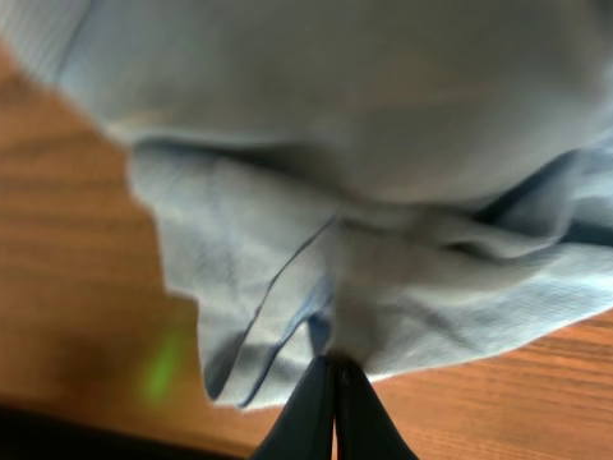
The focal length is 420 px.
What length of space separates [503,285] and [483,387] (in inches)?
3.12

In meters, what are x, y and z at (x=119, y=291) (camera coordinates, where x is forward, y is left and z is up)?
(0.131, 0.057, -0.019)

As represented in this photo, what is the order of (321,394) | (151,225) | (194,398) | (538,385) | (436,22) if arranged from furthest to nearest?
(194,398)
(538,385)
(151,225)
(321,394)
(436,22)

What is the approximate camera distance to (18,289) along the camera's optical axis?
0.460 ft

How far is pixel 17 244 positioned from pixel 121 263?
0.031 m

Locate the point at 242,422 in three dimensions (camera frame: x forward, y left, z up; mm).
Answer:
(187, 28, -86)

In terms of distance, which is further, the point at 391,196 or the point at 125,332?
the point at 125,332

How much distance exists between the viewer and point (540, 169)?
6.3cm

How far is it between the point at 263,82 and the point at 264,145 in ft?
0.038

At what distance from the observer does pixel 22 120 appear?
0.092m

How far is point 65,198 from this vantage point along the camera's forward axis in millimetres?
107

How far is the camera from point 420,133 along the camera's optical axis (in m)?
0.061

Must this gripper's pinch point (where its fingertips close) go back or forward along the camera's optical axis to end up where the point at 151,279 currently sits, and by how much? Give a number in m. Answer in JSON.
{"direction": "forward", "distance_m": 0.029}

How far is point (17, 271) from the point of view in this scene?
13.3cm

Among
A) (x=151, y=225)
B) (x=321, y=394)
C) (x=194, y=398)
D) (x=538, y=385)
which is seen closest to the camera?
(x=321, y=394)

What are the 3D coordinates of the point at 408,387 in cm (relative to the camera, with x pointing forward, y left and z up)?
(14.3, -3.6, -5.5)

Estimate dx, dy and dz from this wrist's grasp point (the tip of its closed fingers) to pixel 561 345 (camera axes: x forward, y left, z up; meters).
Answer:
(0.018, -0.067, 0.001)

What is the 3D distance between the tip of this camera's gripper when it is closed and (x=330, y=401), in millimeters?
23

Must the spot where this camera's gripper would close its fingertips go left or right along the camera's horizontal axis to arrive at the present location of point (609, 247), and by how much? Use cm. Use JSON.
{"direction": "right", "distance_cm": 4.7}

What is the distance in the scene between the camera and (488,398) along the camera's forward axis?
0.457ft

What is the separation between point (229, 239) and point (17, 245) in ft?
0.252

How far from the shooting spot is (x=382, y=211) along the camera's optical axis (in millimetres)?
72

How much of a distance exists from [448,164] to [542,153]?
14mm

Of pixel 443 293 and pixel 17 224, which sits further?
pixel 17 224

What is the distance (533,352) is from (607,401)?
4.0cm

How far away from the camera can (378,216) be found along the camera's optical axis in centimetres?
7.3
